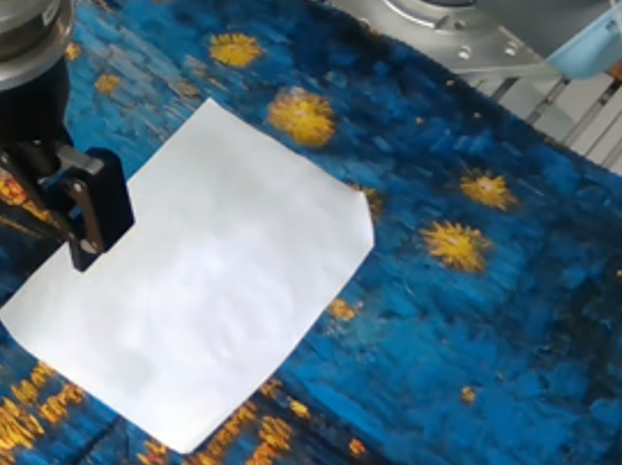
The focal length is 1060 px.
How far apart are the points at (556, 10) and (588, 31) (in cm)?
3.1
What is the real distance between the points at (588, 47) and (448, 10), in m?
0.172
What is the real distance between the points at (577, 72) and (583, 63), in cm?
1.6
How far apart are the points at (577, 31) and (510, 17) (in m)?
0.067
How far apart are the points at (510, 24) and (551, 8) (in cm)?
5.6
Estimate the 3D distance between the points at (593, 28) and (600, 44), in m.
0.014
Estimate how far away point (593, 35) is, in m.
0.860
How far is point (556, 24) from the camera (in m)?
0.877
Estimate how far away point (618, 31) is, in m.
0.856
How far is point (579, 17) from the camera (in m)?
0.862
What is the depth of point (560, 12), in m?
0.866
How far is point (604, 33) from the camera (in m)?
0.855
